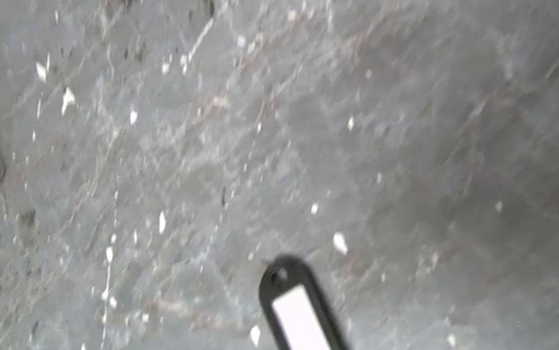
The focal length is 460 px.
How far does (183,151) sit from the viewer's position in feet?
0.648

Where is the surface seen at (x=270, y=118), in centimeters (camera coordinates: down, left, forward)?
(-1.9, 0.2, 17.2)

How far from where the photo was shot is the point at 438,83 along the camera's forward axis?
0.135 metres

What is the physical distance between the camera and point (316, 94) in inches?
6.33

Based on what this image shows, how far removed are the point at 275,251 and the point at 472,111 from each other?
0.277 ft

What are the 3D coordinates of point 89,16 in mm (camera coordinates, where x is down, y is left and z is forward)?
(-66, 82, 230)

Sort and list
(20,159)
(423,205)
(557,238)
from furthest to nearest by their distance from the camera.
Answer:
(20,159)
(423,205)
(557,238)

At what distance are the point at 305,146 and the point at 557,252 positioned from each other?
0.088 metres

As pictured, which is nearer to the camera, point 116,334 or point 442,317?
point 442,317

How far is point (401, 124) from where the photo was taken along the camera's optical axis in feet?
0.467

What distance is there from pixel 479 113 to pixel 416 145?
0.071ft

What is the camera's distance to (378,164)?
0.483ft

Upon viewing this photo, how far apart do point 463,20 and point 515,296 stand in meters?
0.077

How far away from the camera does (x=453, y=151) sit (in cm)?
13.3

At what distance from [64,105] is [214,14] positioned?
9.7 centimetres

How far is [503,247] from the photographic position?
124 millimetres

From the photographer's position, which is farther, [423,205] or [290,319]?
[290,319]

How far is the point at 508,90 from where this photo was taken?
0.123 m

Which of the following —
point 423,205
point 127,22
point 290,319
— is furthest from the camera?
point 127,22

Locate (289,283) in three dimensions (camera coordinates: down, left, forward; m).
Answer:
(0.036, -0.005, 0.166)

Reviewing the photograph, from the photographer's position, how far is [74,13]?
237 millimetres

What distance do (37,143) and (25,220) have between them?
0.038 meters

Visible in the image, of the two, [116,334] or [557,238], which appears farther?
[116,334]
